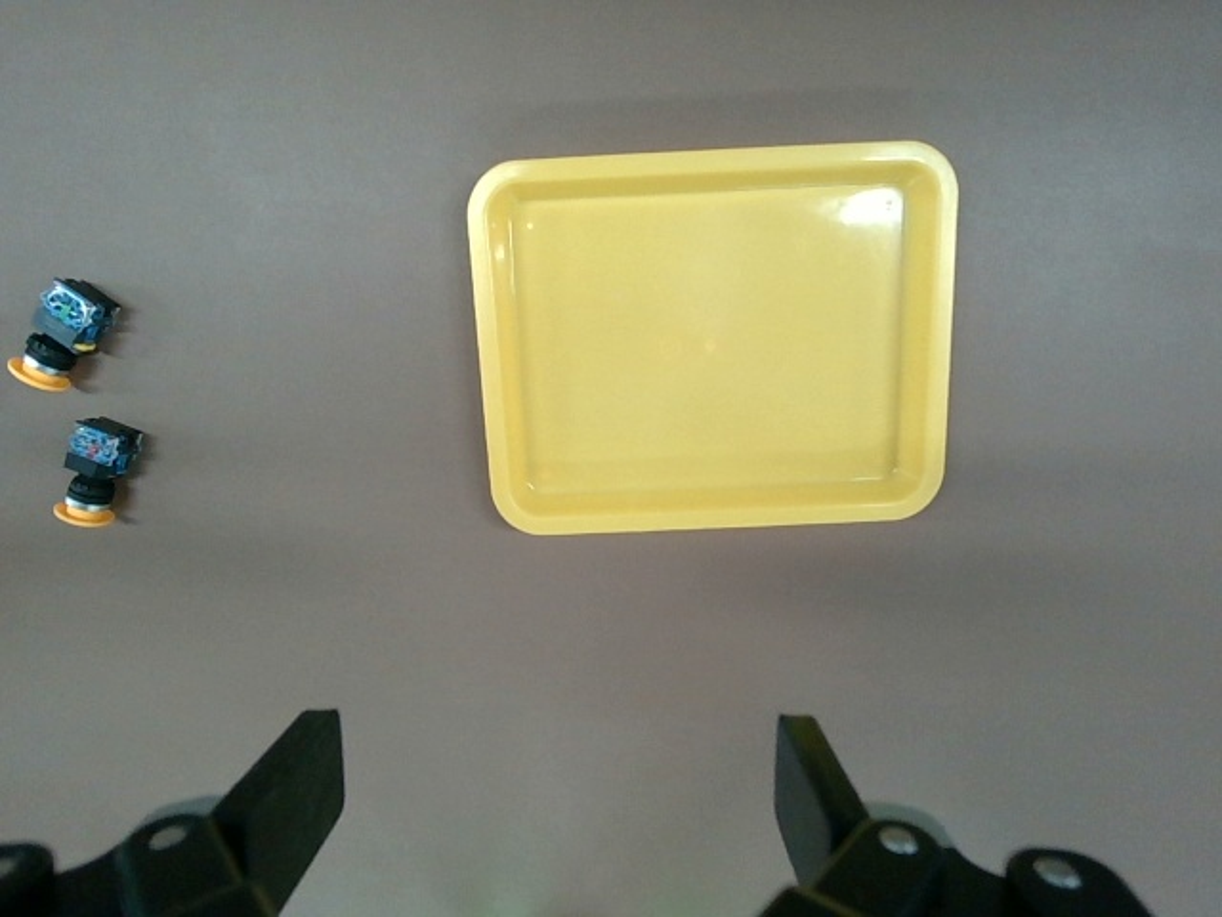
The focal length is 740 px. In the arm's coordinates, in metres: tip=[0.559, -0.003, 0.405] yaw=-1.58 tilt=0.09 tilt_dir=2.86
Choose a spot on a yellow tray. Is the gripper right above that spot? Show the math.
Yellow tray: at (715, 325)
Where the gripper would land: (609, 432)
Gap right in the picture ≈ 0.078 m
Gap up in the picture ≈ 0.080 m
Picture right, in the arm's axes = (cos(yaw), sin(yaw)) = (cos(-1.58), sin(-1.58)) = (-0.009, -1.000)
Picture up, in the arm's axes = (-sin(yaw), cos(yaw)) = (1.000, -0.009)
Move = gap right × picture right + gap up × picture up = 0.078 × (-0.009, -1.000) + 0.080 × (1.000, -0.009) = (0.079, -0.079) m
New position = tip + move = (0.559, -0.003) + (0.079, -0.079) = (0.638, -0.082) m
Length of the move = √(0.079² + (-0.079)²) = 0.112 m
Lined up (within 0.02 m)? 0.112 ≥ 0.02, so no
